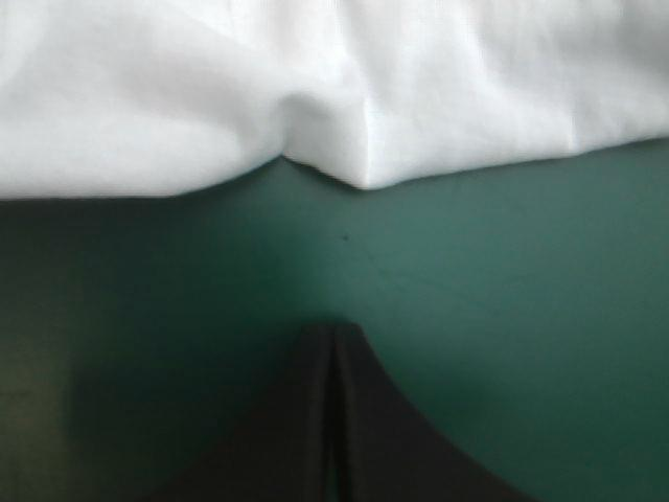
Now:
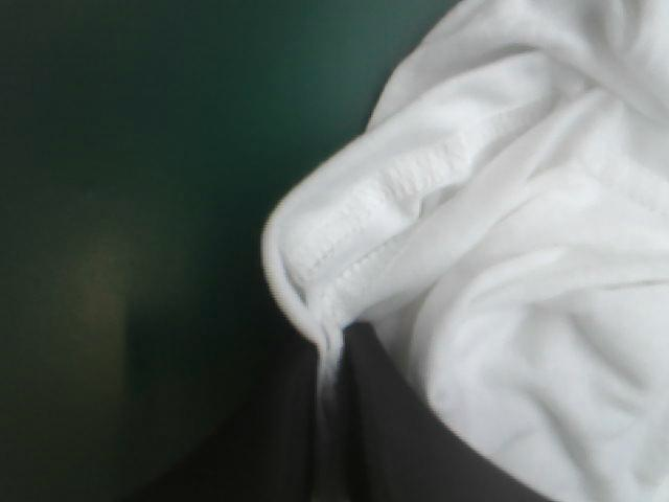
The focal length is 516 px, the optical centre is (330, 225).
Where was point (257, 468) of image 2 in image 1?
on the gripper
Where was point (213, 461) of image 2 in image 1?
on the gripper
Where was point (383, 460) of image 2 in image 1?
on the gripper
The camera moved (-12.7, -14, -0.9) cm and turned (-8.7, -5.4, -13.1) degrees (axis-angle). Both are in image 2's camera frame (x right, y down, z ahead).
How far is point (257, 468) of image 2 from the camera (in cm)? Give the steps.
Same point in image 1: it moves with the camera, so can't triangulate
Estimated depth ≈ 6.5 cm
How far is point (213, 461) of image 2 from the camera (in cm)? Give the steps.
Same point in image 1: it moves with the camera, so can't triangulate
Estimated depth ≈ 6.7 cm
